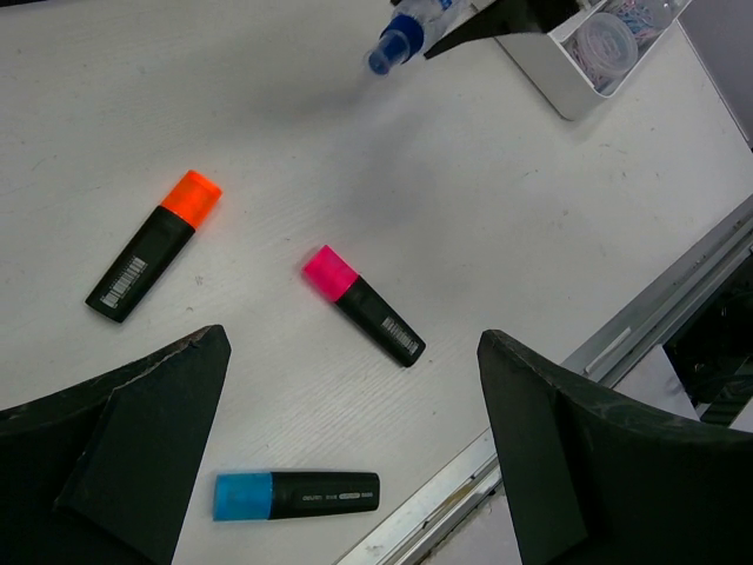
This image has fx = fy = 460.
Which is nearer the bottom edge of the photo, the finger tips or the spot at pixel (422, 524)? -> The spot at pixel (422, 524)
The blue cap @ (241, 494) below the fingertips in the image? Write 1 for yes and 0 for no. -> 1
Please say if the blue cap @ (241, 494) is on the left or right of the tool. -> Left
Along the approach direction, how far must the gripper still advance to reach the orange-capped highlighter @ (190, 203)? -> 0.142 metres
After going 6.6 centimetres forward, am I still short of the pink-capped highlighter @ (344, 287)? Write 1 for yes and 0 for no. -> 1
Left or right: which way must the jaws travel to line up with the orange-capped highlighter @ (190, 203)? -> Left
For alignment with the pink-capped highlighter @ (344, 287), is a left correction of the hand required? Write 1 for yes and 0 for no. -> 1
